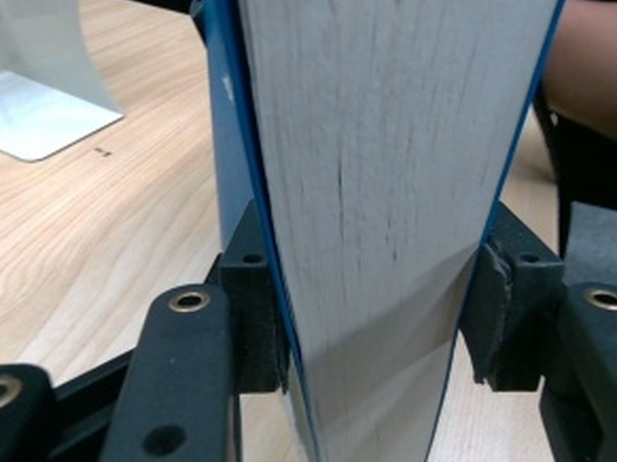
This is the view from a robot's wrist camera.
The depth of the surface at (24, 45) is 39.6 cm.
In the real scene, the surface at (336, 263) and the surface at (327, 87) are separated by 2.9 cm, point to point.
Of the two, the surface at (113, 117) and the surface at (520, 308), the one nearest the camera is the surface at (520, 308).
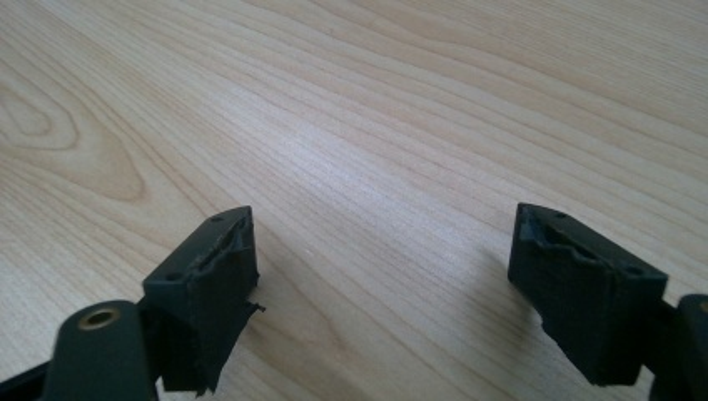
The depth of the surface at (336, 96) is 14.3 cm.
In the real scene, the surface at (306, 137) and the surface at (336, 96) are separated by 2.3 cm, point to point.
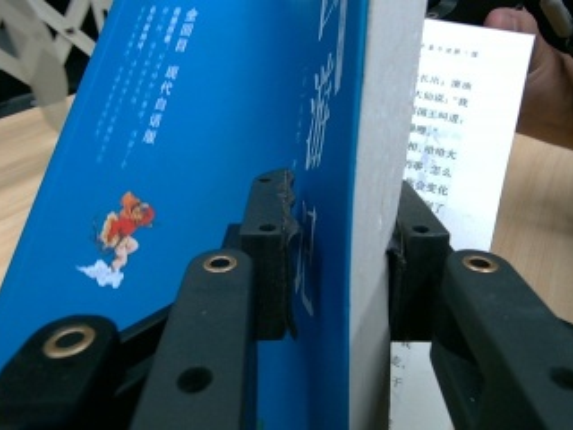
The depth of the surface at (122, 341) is 6.7 cm.
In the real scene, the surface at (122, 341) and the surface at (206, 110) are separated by 12.2 cm, point to point.
